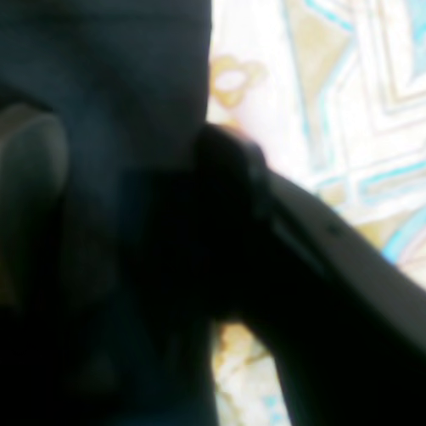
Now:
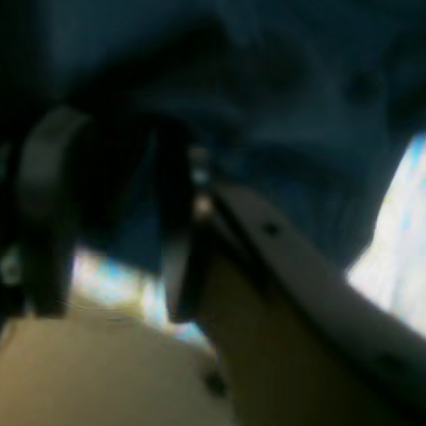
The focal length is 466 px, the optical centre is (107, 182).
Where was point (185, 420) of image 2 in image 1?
out of view
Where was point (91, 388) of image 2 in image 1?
out of view
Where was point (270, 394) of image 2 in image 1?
on the gripper
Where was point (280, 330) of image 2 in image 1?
on the gripper
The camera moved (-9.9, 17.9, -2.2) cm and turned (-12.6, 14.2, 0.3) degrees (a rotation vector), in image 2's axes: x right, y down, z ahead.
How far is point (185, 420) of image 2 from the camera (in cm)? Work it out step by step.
Same point in image 1: out of view, so can't triangulate
Depth ≈ 125.4 cm
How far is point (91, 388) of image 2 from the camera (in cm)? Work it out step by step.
Same point in image 1: out of view, so can't triangulate
Depth ≈ 113.8 cm
